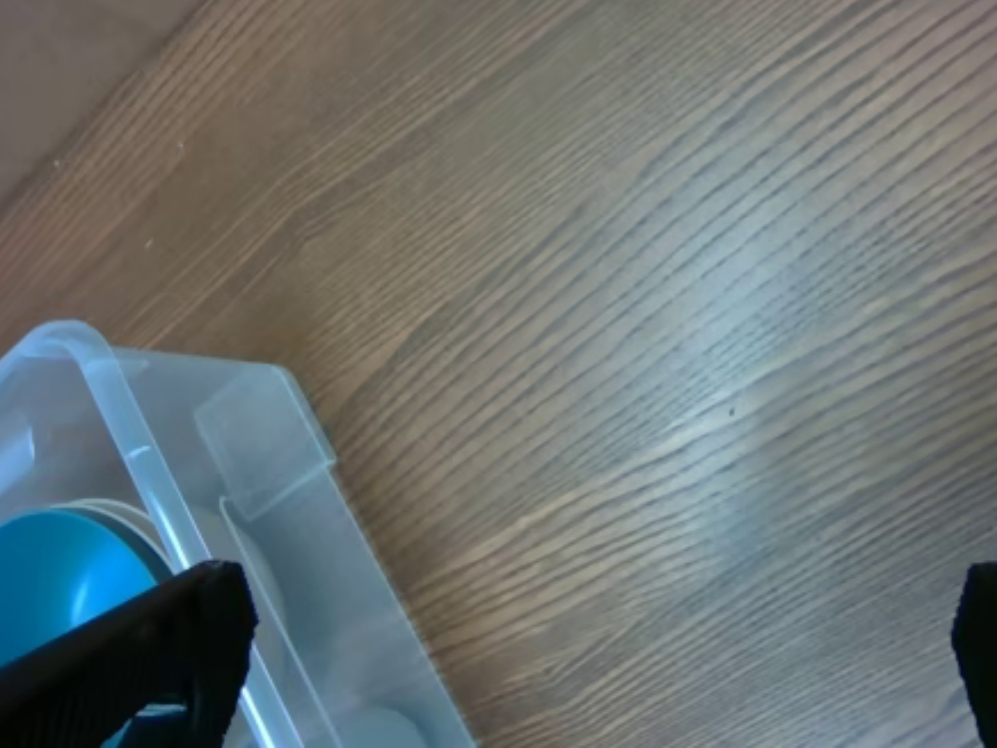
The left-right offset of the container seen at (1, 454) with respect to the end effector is 29.6 cm left.
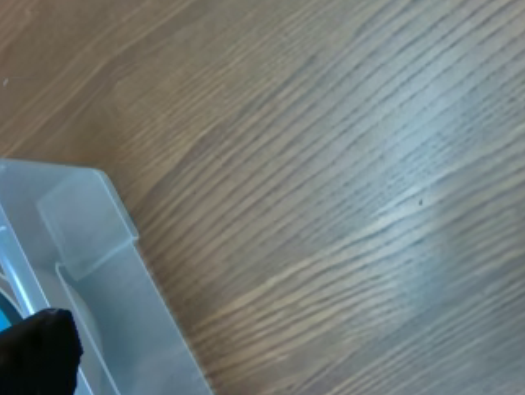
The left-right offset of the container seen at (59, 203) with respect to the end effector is 21.9 cm left.
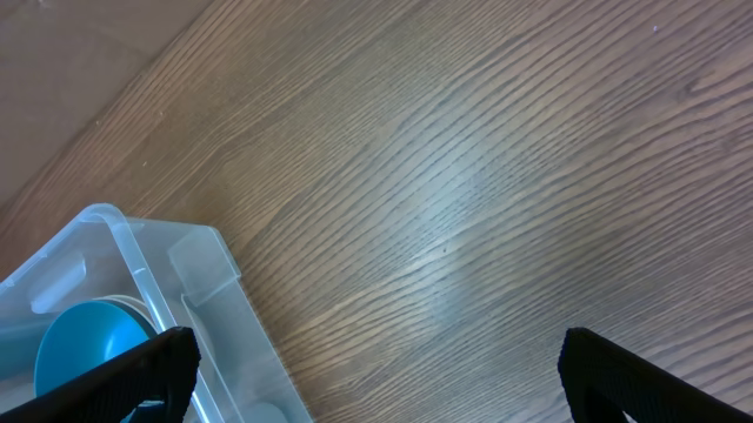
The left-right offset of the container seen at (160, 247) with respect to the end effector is 20.2 cm left.
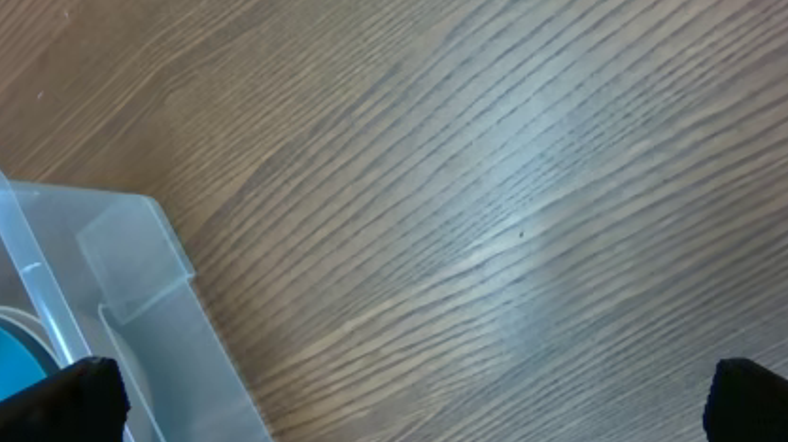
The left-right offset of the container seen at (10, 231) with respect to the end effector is 19.8 cm left.
